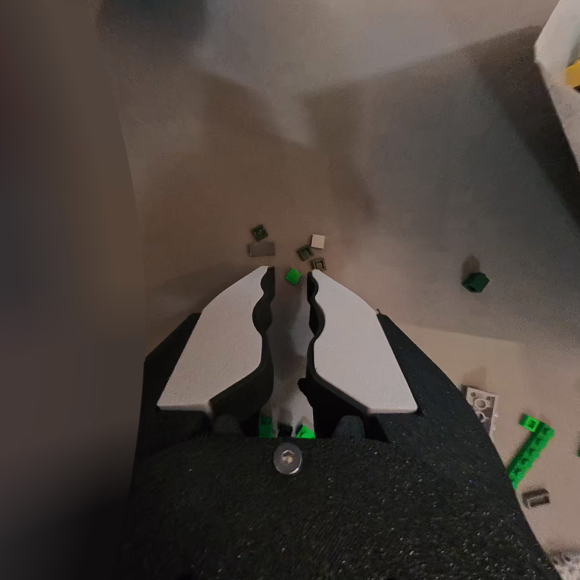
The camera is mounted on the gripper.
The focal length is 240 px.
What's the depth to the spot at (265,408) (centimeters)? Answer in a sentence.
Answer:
Looking through the camera, the spot at (265,408) is about 15.3 cm away.
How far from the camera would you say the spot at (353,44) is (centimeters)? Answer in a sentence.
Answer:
Measured from the camera, the spot at (353,44) is 15.4 cm away.
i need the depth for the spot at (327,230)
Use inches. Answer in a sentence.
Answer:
The camera is separated from the spot at (327,230) by 6.1 in.
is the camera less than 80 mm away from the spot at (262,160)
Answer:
no
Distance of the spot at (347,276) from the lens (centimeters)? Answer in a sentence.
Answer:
Seen from the camera, the spot at (347,276) lies at a depth of 15.5 cm.
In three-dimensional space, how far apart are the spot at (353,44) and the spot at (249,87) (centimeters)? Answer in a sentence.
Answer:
Between the spot at (353,44) and the spot at (249,87), the distance is 7.2 cm.
